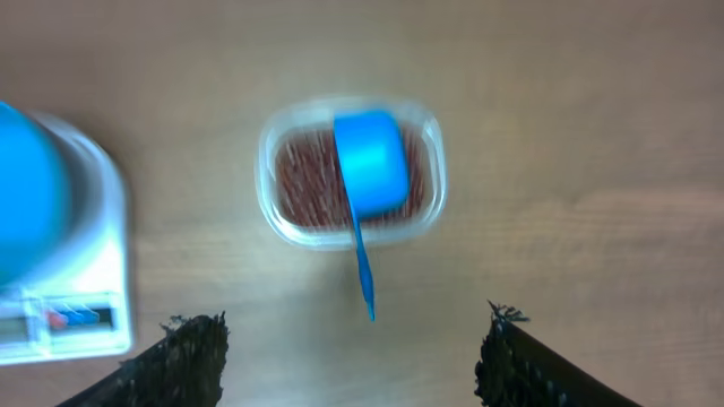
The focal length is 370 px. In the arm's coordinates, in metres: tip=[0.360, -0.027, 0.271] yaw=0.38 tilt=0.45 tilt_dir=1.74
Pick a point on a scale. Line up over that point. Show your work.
Scale: at (63, 303)
Going straight down, the gripper lands at: (332, 240)
Offset right in the image ~ -0.246 m
Offset up in the image ~ -0.056 m
Image right, in the arm's axes = (cos(yaw), sin(yaw)) = (cos(0.38), sin(0.38)) = (0.929, 0.371)
Image up, in the arm's axes = (-sin(yaw), cos(yaw)) = (-0.371, 0.929)
Move = offset right * image right + offset up * image up = -0.246 * (0.929, 0.371) + (-0.056) * (-0.371, 0.929) = (-0.208, -0.143) m
Goal = tip + move = (0.360, -0.027) + (-0.208, -0.143) = (0.152, -0.170) m
Length of the move = sqrt((-0.208)**2 + (-0.143)**2) = 0.252 m
Lined up to begin with (within 0.02 m)? 0.252 >= 0.02, so no
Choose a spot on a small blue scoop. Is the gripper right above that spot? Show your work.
Small blue scoop: at (370, 148)
Going straight down, the gripper lands at: (332, 240)
Offset right in the image ~ 0.024 m
Offset up in the image ~ 0.077 m
Image right, in the arm's axes = (cos(yaw), sin(yaw)) = (cos(0.38), sin(0.38)) = (0.929, 0.371)
Image up, in the arm's axes = (-sin(yaw), cos(yaw)) = (-0.371, 0.929)
Move = offset right * image right + offset up * image up = 0.024 * (0.929, 0.371) + 0.077 * (-0.371, 0.929) = (-0.006, 0.080) m
Goal = tip + move = (0.360, -0.027) + (-0.006, 0.080) = (0.354, 0.053) m
Length of the move = sqrt((-0.006)**2 + 0.080**2) = 0.080 m
Lined up (within 0.02 m)? 0.080 >= 0.02, so no
